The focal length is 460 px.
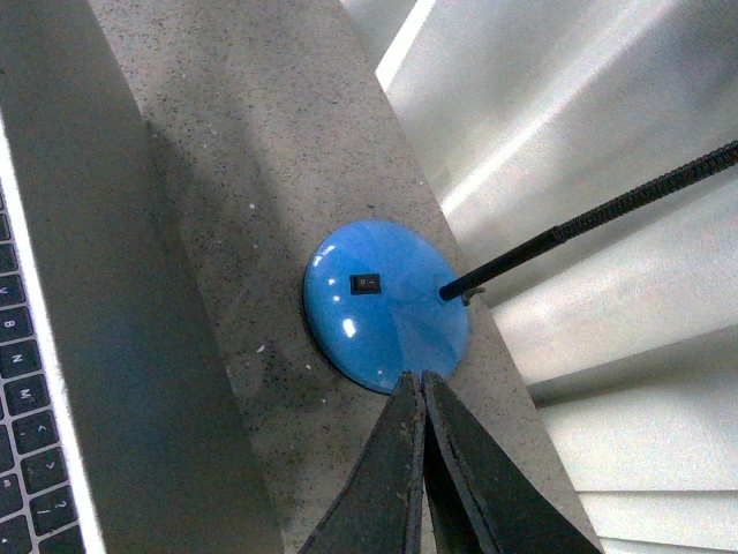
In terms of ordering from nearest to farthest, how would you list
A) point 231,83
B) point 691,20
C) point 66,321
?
point 66,321 → point 691,20 → point 231,83

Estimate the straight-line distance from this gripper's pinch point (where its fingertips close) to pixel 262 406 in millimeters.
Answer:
209

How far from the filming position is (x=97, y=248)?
0.397 ft

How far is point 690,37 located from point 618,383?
242mm

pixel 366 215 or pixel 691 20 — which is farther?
pixel 366 215

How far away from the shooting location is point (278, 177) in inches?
14.41

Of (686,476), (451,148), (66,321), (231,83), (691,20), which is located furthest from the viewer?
(451,148)

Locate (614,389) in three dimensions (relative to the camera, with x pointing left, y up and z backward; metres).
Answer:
(-0.193, -0.085, -0.361)

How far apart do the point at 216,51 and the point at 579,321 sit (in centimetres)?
36.8

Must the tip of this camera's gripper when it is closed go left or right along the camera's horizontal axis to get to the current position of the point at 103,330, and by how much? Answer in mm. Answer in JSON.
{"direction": "left", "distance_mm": 70}

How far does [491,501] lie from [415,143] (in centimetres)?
46.2

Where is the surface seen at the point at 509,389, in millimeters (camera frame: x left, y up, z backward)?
(-118, -90, -387)

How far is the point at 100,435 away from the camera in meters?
0.084

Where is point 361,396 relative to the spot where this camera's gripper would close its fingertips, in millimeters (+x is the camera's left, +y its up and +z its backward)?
(14, -57, -222)

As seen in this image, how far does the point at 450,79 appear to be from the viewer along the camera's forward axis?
1.425ft

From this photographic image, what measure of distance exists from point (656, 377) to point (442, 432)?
0.324m

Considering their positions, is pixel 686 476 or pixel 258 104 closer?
pixel 686 476

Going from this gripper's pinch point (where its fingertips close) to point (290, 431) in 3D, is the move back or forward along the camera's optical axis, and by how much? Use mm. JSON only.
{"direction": "forward", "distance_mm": 189}

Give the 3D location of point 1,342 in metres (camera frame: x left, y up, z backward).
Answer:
(0.181, -0.029, -0.224)

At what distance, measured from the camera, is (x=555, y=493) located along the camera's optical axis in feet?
1.196

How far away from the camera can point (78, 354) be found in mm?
88

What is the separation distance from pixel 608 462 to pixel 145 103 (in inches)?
17.32

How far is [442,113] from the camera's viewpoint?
0.468 metres

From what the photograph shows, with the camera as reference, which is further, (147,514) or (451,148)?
(451,148)

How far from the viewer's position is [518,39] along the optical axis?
387 millimetres

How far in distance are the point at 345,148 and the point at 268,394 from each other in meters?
0.230

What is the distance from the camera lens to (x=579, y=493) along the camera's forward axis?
38.0 centimetres
